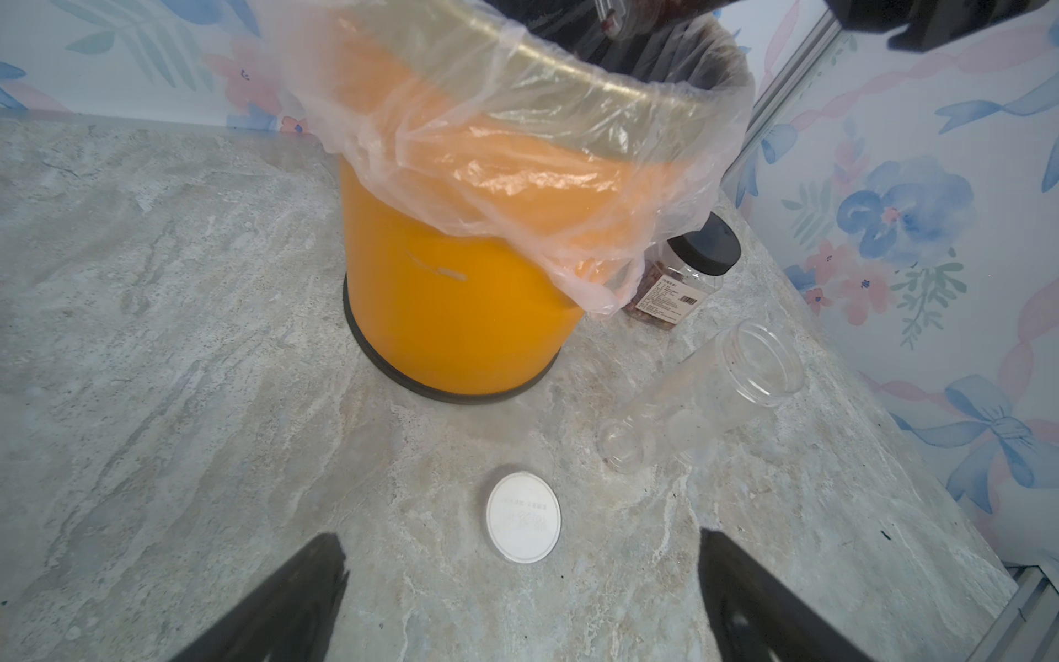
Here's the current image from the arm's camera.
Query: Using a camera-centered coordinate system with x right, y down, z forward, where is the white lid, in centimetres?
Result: 0.1, 13.2, 29.2
